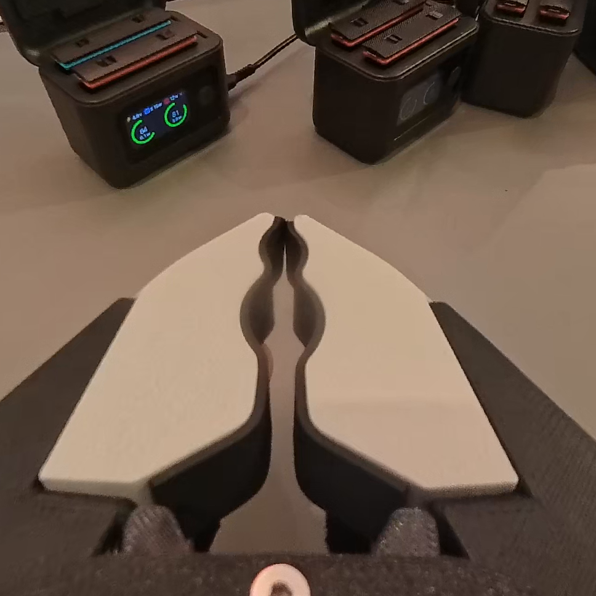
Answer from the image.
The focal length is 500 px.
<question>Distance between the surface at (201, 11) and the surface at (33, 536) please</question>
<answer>roughly 35.4 cm</answer>
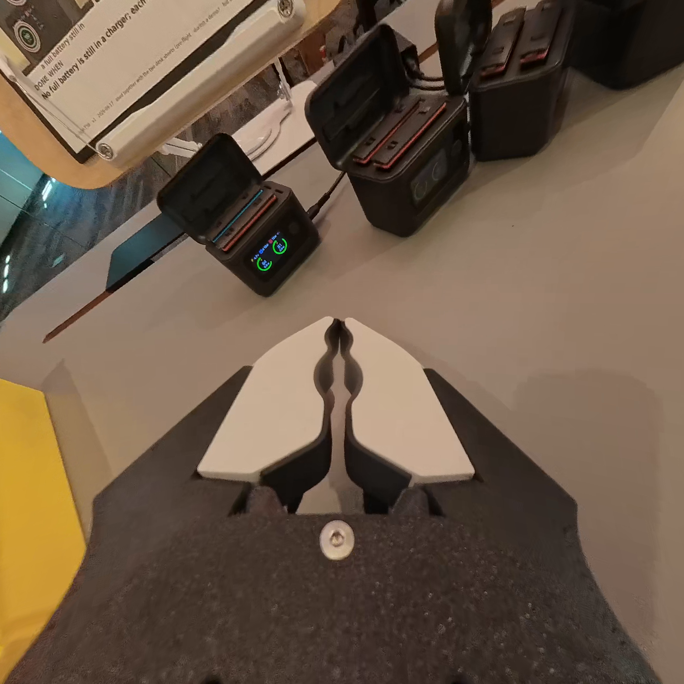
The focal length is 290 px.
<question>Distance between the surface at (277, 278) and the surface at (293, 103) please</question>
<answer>roughly 31.4 cm</answer>
